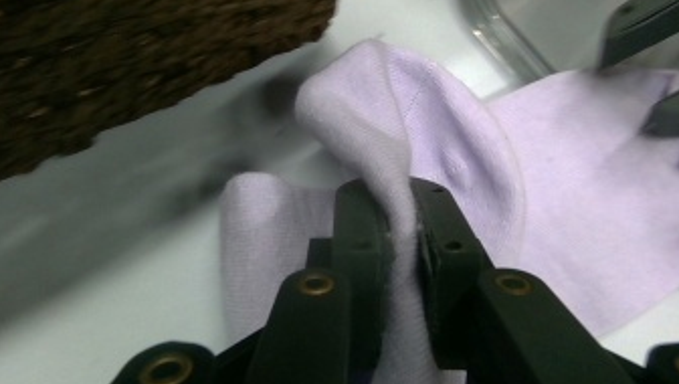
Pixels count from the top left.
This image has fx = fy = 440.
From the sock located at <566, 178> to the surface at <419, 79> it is 5.7 centimetres.
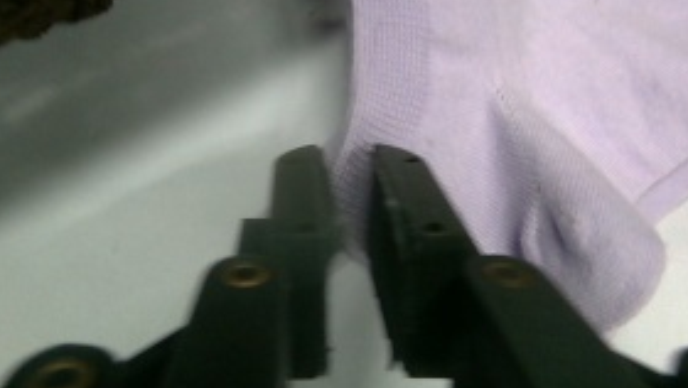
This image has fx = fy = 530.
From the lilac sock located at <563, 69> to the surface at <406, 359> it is 8.9 centimetres.
